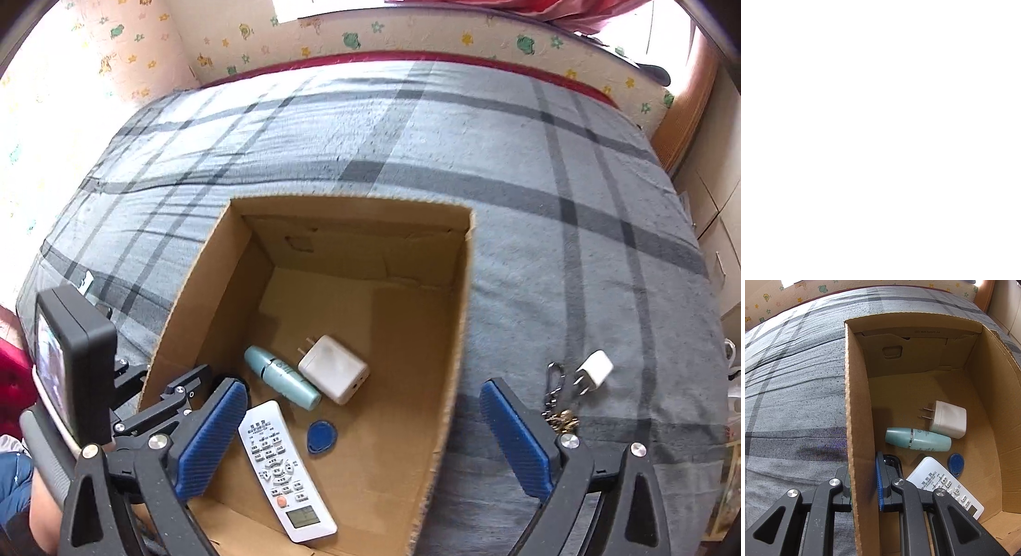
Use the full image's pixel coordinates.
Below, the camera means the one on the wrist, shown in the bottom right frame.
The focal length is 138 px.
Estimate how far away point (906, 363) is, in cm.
20.5
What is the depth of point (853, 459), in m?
0.076
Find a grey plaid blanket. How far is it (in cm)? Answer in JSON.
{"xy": [778, 391], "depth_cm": 26.7}
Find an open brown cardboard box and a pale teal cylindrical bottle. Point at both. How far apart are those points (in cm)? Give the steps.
Open brown cardboard box: at (858, 400), depth ≈ 10.7 cm
Pale teal cylindrical bottle: at (919, 440), depth ≈ 15.6 cm
Difference in the image plane ≈ 8.0 cm
Depth difference = 15.6 - 10.7 = 4.9 cm
Distance = sqrt(difference in the image plane^2 + depth difference^2) = sqrt(8.0^2 + 4.9^2) = 9.4 cm
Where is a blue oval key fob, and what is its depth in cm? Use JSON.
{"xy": [955, 464], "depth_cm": 15.0}
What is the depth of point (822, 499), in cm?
6.4
